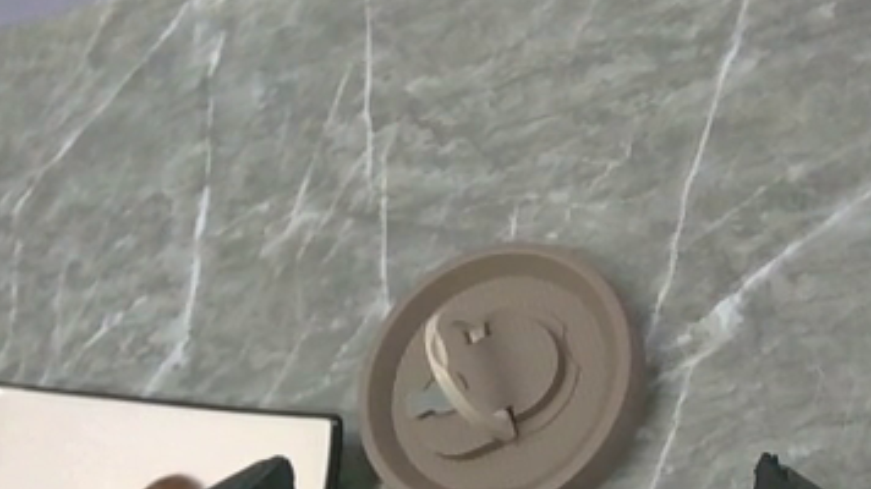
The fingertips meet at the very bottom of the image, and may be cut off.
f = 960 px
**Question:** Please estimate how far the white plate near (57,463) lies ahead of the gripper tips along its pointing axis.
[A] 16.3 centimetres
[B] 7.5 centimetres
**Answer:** [A] 16.3 centimetres

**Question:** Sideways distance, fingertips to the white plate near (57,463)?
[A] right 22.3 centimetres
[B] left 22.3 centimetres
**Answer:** [B] left 22.3 centimetres

